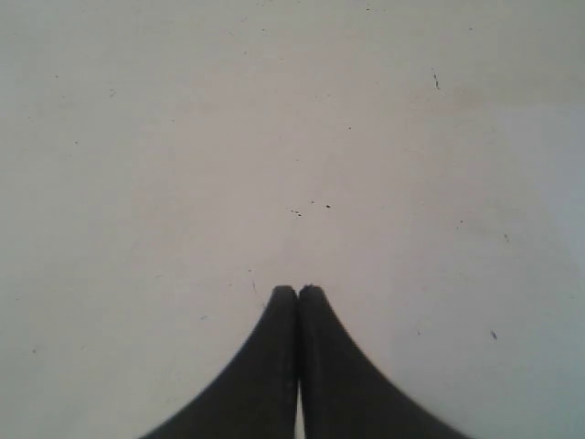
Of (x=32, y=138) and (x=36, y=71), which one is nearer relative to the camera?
(x=32, y=138)

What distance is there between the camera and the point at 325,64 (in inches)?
18.76

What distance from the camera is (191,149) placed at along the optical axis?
0.372 metres

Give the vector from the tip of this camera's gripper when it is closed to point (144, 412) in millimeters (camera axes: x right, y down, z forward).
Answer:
(-74, 73, 104)

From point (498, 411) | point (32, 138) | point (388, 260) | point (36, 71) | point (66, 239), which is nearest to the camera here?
point (498, 411)

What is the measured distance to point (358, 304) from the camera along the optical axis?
0.261 meters

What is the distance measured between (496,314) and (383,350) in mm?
69

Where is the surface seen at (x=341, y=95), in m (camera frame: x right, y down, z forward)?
(0.048, -0.098, 0.428)

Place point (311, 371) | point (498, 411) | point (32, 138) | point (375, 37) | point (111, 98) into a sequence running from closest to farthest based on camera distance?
point (311, 371) < point (498, 411) < point (32, 138) < point (111, 98) < point (375, 37)

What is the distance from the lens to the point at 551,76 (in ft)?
1.447

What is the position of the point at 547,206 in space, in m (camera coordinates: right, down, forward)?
(0.178, 0.005, 0.314)

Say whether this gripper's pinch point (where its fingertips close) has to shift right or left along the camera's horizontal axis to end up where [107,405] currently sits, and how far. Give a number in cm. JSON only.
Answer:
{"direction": "left", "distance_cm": 9.3}

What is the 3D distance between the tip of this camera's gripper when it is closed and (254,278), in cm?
15.9

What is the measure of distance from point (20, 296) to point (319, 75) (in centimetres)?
32.5

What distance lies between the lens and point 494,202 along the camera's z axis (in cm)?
31.8

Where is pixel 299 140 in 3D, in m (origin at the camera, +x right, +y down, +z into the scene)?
(0.007, -0.049, 0.376)

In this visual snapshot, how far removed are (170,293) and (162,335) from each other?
27 mm

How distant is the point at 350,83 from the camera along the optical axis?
445 mm

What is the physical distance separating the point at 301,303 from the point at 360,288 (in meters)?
0.172

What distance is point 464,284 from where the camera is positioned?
0.881 ft

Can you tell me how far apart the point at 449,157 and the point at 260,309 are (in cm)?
19.5

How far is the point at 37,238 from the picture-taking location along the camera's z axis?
306 millimetres

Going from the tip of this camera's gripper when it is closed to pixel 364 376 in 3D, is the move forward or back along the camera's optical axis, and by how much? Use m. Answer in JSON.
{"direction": "back", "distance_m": 0.044}

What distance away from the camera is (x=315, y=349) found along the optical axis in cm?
8.5

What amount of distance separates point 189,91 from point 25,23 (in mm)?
290

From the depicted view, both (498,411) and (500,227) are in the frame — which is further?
(500,227)

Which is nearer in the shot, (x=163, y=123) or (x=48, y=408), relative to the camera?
(x=48, y=408)
